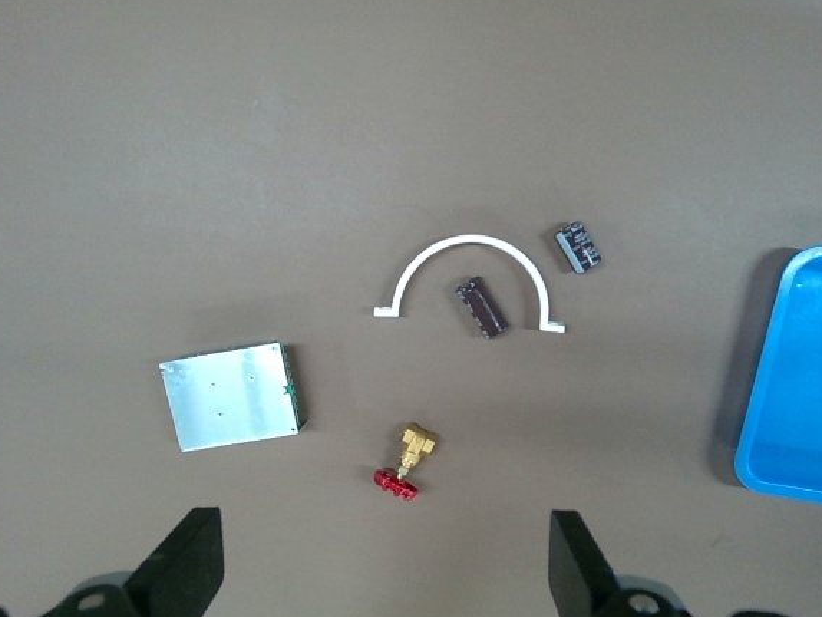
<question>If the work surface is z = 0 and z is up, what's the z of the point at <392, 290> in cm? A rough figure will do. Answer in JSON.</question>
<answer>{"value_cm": 0}</answer>
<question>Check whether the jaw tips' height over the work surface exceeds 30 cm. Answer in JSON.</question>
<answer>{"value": true}</answer>
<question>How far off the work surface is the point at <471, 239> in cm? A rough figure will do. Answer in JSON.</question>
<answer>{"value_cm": 2}</answer>
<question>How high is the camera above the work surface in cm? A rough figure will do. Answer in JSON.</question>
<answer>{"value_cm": 60}</answer>
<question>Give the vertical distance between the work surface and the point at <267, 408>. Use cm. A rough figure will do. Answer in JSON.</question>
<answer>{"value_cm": 4}</answer>
